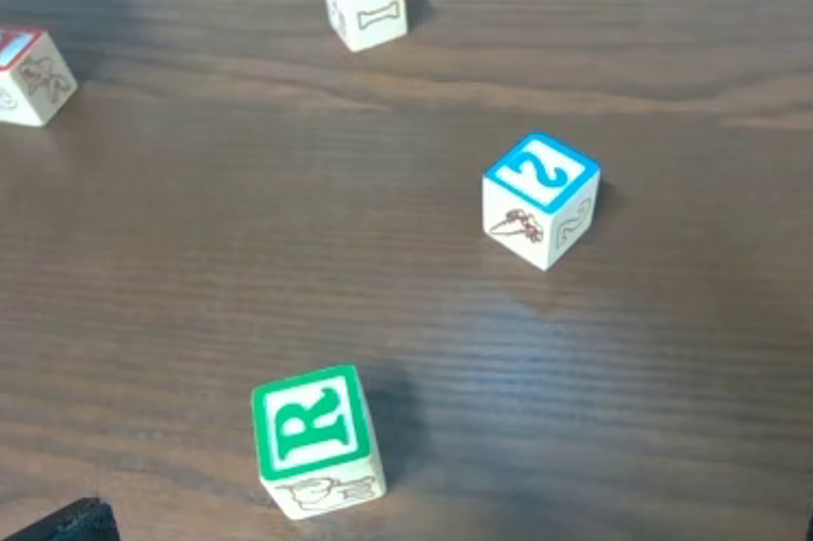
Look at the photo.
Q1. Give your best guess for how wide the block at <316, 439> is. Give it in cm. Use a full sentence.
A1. The real-world width of the block at <316, 439> is close to 3.1 centimetres.

